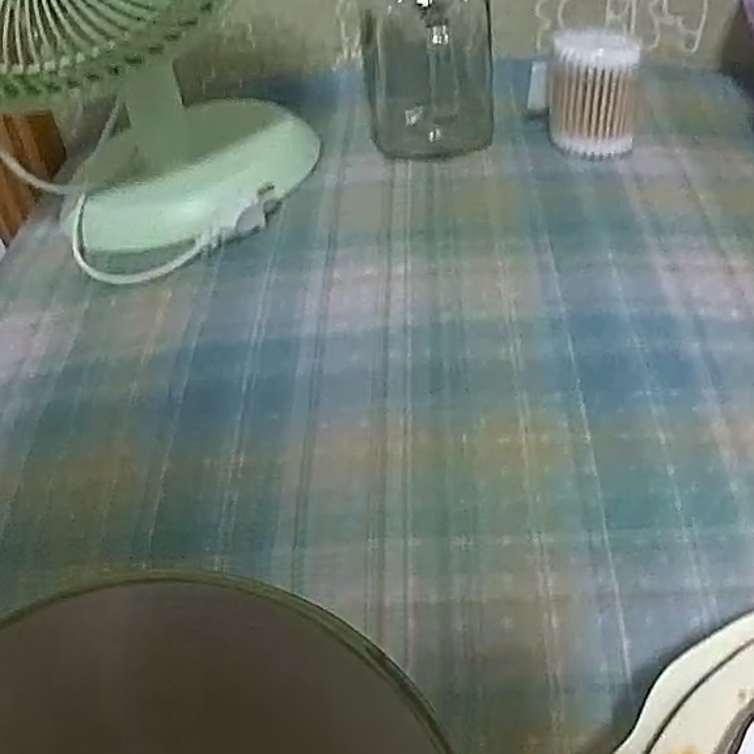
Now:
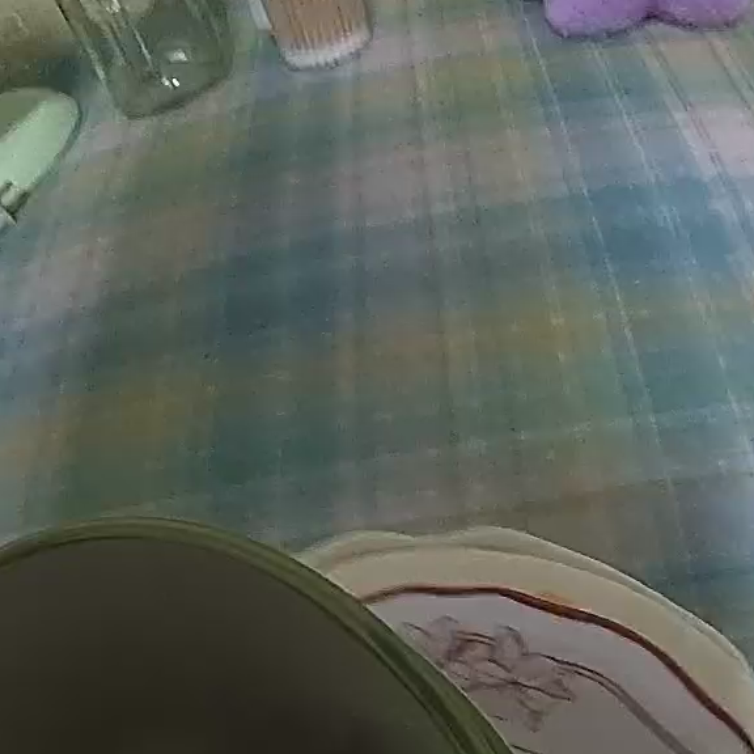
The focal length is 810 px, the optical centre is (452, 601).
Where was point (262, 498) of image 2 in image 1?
[670, 545]
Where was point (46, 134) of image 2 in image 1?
[295, 149]
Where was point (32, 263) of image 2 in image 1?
[309, 272]
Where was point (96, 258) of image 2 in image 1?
[397, 283]
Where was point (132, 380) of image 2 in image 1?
[486, 410]
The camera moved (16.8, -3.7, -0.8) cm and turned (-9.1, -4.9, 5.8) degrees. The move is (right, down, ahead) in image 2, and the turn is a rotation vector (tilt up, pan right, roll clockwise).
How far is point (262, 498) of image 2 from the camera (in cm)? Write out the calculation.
Same point in image 1: (670, 545)
Lens distortion: small
Corrected for the turn = (670, 545) rotated by (9.1, 4.9, -5.8) degrees = (739, 383)
Disparity in x = 739 - 262 = 477 px
Pixels from centre = 739 - 452 = 287 px
Depth = (focal length * move right - pixels from centre * move ahead) / disparity = (810 * 16.8 - 287 * (-0.8)) / 477 = (13608 - (-229.6)) / 477 = 13837.6 / 477 = 29.0 cm
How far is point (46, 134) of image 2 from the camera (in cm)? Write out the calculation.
Same point in image 1: (295, 149)
Lens distortion: too large to triangulate
Depth: about 40.9 cm
